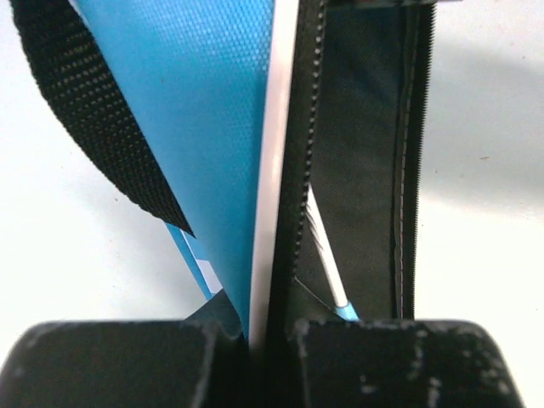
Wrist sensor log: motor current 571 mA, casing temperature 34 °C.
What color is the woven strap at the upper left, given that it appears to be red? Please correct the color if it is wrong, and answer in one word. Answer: Black
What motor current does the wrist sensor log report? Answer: 571 mA
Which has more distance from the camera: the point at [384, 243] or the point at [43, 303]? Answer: the point at [43, 303]
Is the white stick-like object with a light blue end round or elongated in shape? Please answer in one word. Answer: Elongated
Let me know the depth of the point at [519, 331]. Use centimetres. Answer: 23.8 cm
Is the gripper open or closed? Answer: The gripper is closed on the edge of the blue and black item.
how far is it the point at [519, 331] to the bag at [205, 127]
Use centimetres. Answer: 27.5 cm
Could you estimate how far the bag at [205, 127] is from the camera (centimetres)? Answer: 7.5 cm
